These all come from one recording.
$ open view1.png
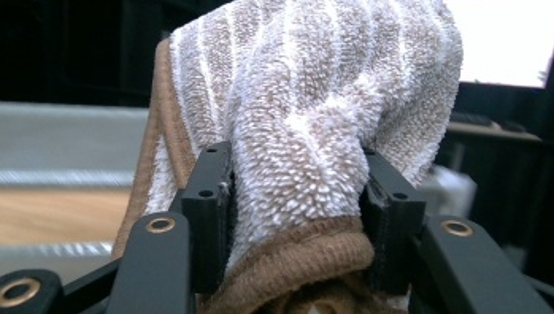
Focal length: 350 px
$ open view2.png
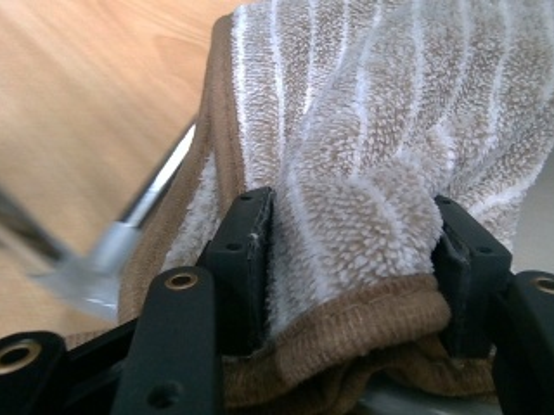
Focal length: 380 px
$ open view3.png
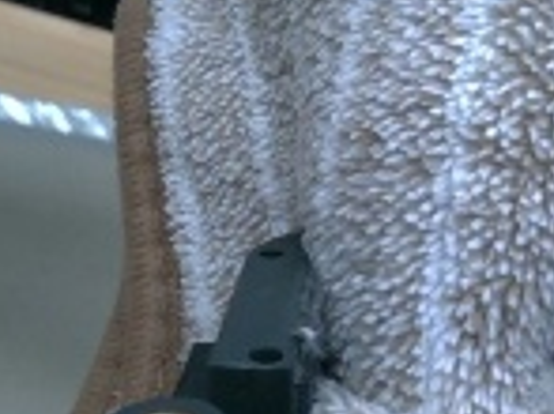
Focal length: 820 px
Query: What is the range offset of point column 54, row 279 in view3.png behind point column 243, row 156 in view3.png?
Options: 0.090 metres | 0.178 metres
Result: 0.178 metres
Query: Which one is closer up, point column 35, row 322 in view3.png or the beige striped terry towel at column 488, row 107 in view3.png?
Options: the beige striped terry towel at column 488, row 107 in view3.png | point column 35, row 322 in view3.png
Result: the beige striped terry towel at column 488, row 107 in view3.png
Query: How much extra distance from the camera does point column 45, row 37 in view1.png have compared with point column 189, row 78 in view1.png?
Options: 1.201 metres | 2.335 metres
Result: 1.201 metres
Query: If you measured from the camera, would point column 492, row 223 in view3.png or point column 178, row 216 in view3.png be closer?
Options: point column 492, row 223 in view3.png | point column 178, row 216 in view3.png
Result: point column 492, row 223 in view3.png
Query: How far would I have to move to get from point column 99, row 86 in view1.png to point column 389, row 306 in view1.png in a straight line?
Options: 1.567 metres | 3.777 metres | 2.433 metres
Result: 1.567 metres
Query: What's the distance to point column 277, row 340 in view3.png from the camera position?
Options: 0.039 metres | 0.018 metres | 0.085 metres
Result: 0.085 metres
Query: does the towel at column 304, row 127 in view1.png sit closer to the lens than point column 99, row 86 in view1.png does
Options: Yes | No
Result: Yes
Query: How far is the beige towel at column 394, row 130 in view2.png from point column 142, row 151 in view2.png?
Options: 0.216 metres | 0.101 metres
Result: 0.101 metres
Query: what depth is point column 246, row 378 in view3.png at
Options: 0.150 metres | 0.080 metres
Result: 0.080 metres
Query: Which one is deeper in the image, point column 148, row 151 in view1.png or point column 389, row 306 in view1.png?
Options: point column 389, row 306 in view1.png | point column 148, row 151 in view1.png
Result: point column 148, row 151 in view1.png
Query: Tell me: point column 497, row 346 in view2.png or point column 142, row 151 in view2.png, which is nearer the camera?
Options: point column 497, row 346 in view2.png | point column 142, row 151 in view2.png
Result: point column 497, row 346 in view2.png
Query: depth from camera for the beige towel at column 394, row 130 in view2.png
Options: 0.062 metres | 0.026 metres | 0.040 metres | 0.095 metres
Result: 0.095 metres
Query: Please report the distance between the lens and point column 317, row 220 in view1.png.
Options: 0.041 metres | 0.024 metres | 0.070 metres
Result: 0.070 metres
